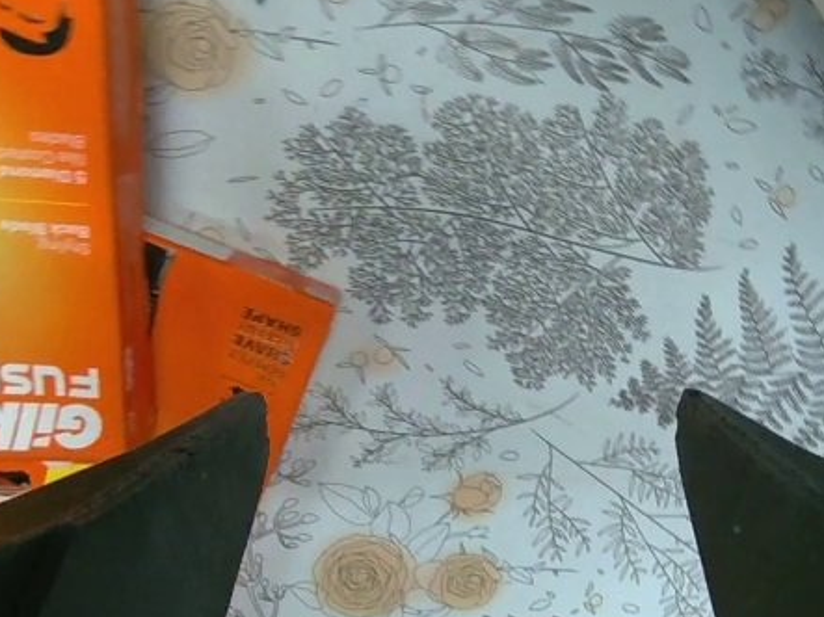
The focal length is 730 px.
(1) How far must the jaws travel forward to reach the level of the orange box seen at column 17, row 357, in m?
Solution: Around 0.038 m
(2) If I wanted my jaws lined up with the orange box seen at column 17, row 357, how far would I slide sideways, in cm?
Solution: Left 12.7 cm
